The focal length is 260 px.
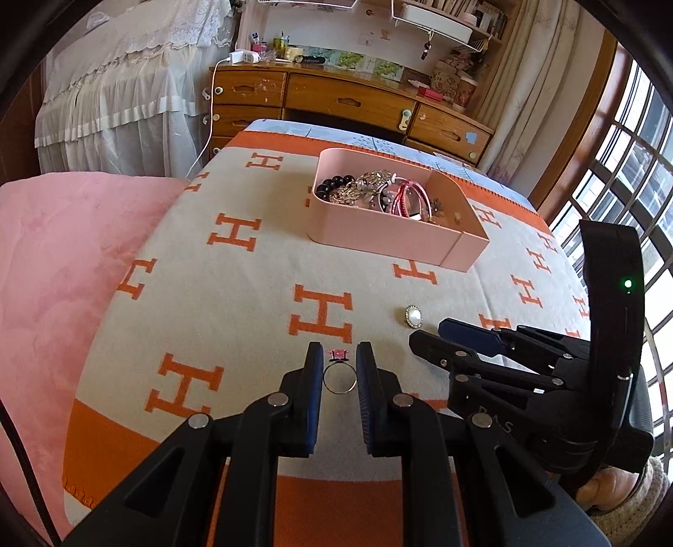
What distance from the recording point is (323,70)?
2.469ft

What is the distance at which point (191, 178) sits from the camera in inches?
40.57

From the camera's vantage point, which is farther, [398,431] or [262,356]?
[262,356]

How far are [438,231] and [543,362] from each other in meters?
0.144

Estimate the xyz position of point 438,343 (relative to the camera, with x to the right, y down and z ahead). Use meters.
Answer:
(0.068, 0.038, 0.159)

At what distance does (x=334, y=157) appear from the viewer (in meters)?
0.285

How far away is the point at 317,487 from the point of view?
0.119 metres

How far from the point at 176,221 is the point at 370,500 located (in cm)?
28.9

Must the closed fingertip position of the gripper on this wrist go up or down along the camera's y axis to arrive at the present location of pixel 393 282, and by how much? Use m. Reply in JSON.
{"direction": "up", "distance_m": 0.038}

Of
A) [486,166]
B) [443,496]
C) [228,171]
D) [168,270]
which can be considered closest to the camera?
[443,496]

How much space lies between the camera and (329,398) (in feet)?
0.514

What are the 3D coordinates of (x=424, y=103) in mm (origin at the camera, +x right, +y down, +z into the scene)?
(336, -683, 750)

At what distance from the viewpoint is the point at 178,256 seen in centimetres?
19.9

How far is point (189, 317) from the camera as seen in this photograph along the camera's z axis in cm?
16.9

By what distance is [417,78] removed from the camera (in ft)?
3.367

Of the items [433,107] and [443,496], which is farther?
[433,107]

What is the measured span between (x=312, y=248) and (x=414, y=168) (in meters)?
0.180

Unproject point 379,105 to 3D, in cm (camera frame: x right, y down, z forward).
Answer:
(16.6, -67.5, 79.1)

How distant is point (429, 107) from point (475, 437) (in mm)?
1053

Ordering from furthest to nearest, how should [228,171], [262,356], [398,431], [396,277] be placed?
[228,171], [396,277], [262,356], [398,431]

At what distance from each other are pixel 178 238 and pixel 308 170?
0.629ft

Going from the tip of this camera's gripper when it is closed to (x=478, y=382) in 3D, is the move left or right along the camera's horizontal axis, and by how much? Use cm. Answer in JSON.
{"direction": "right", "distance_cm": 6.8}

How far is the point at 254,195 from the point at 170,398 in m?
0.220

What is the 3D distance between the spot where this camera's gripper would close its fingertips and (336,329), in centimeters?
5.8

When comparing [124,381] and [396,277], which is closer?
[124,381]

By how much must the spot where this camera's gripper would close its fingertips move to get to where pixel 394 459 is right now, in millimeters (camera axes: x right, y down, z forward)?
(39, 78, 6)

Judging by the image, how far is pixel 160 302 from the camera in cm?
16.9
